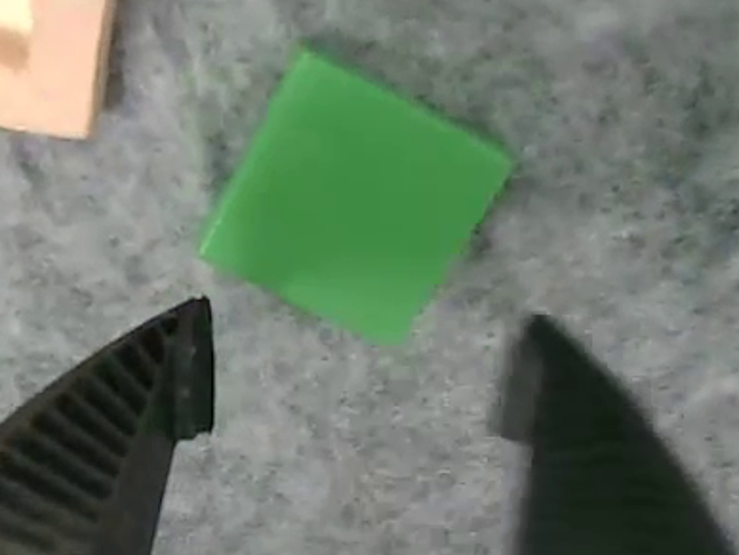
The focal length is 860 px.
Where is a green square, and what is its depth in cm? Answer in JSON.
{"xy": [347, 210], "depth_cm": 12.7}
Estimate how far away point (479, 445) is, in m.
0.154
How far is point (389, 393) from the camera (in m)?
0.150
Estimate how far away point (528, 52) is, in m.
0.126
